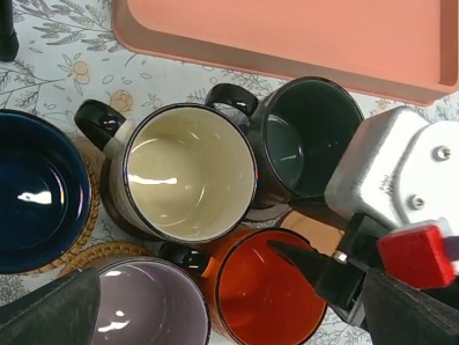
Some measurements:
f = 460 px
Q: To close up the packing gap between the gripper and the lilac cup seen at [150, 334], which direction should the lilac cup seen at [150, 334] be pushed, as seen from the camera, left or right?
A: right
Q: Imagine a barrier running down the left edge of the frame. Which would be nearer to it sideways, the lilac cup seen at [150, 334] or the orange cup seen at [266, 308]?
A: the lilac cup
